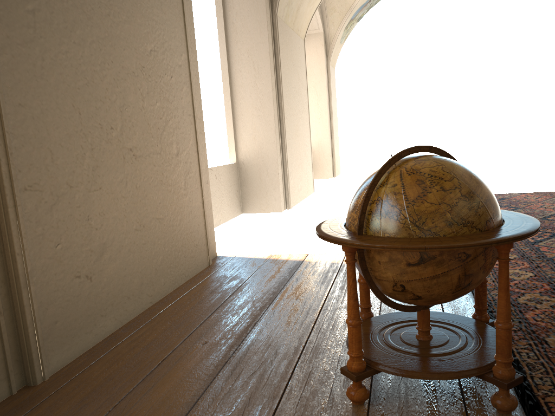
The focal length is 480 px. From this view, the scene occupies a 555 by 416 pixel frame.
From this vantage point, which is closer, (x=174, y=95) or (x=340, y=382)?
(x=340, y=382)

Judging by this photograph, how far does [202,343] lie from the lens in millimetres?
3807

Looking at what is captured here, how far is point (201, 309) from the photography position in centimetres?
461

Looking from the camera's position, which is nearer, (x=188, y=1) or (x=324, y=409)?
(x=324, y=409)

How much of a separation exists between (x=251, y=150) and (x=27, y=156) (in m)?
7.25

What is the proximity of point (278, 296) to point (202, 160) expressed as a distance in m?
2.43

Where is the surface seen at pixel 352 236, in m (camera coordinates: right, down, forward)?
(0.41, 0.10, 2.65)

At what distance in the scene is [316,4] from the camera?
1291 centimetres

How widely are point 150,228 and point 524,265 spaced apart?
155 inches

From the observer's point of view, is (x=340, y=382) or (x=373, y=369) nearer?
(x=373, y=369)

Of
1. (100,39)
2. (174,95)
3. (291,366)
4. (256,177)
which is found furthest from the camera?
(256,177)

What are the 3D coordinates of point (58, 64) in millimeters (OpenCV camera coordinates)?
(-1652, -1155, 3630)

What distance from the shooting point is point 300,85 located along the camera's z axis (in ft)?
40.8

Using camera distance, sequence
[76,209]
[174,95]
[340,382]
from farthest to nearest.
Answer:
[174,95] → [76,209] → [340,382]

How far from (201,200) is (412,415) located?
13.4ft

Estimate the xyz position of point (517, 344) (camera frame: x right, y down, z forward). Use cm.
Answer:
(165, 87, 330)

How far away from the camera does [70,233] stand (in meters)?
3.69

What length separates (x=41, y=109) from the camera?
3.44m

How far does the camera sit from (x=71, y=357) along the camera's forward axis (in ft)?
12.0

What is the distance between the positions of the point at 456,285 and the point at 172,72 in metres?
4.09

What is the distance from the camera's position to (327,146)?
17791 millimetres

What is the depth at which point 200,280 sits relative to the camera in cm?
558

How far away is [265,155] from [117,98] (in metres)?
6.07
